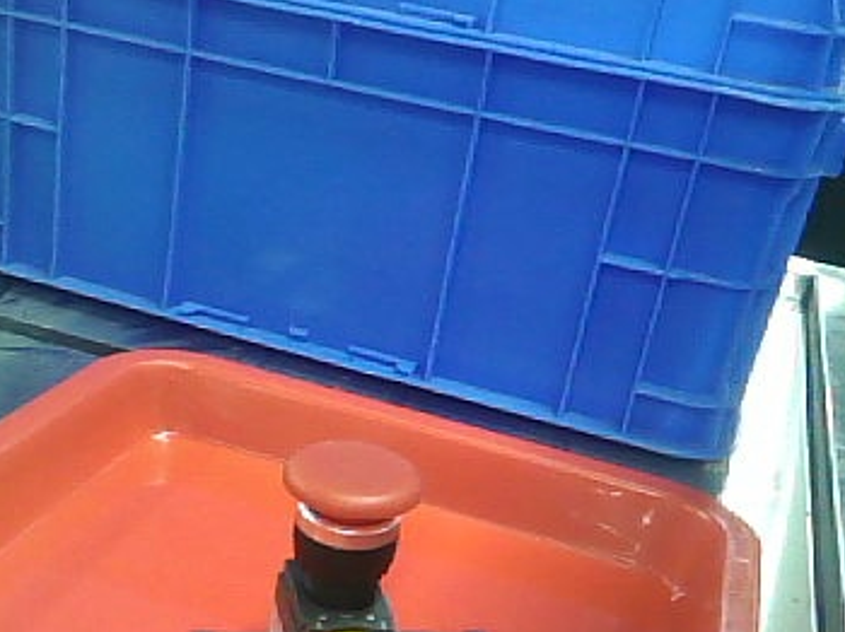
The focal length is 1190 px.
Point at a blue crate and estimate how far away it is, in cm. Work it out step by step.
Location: (549, 240)
Edges: (340, 360), (399, 27)
Apparent size = √((399 − 340)² + (360 − 27)²) = 338 px
Actual size ≈ 15.6 cm
Depth = focal length × actual size ÷ apparent size = 1190 × 15.6 ÷ 338 = 54.9 cm
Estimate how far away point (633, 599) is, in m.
0.423
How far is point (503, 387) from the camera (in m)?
0.552
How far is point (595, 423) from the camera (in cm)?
53.8
